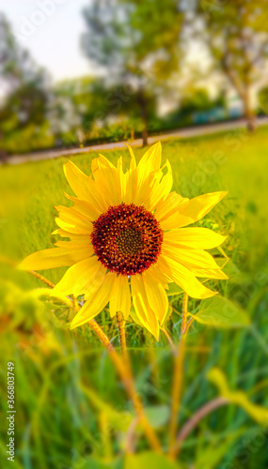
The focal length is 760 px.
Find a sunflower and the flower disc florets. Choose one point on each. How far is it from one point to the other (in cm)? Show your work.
Sunflower: at (131, 240), depth ≈ 41.4 cm
Flower disc florets: at (127, 239), depth ≈ 41.5 cm
Difference across the image ≈ 0.2 cm
Depth difference = 41.5 − 41.4 = 0.1 cm
Total distance = √(difference across the image² + depth difference²) = √(0.2² + 0.1²) = 0.2 cm
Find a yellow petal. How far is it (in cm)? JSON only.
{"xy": [56, 257], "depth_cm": 41.0}
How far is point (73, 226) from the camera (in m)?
0.41
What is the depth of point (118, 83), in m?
0.47
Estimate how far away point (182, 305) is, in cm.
44.0
